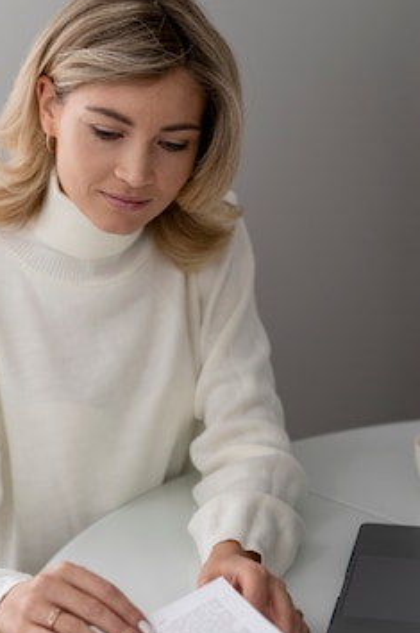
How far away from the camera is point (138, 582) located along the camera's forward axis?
4.89ft

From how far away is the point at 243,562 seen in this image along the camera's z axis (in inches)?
55.8

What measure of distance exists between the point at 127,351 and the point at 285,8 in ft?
3.15

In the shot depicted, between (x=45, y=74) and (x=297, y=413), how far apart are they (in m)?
1.25

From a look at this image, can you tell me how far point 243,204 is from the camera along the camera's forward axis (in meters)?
2.50

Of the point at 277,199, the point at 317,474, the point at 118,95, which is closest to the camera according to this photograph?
the point at 118,95

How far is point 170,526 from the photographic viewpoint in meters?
1.63

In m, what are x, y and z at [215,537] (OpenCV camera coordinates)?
(0.01, 0.23, 1.53)

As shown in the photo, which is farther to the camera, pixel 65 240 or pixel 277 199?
pixel 277 199

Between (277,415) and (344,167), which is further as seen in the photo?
(344,167)

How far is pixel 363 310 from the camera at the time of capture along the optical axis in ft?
9.06

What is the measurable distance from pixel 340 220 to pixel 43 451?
1.14m

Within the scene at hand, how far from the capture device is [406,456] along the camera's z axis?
1.85 metres

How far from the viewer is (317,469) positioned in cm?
182

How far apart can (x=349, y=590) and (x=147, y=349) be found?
1.39 ft

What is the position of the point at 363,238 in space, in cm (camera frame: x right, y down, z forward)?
(28, -14, 272)

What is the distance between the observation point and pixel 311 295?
2663 mm

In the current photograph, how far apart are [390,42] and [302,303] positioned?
1.59 ft

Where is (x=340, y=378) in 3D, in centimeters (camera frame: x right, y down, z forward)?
(24, 11, 275)

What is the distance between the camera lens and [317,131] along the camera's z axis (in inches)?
101

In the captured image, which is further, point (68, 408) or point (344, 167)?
point (344, 167)

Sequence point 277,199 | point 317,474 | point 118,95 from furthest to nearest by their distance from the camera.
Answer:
point 277,199 > point 317,474 > point 118,95

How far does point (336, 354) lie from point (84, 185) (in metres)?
1.23
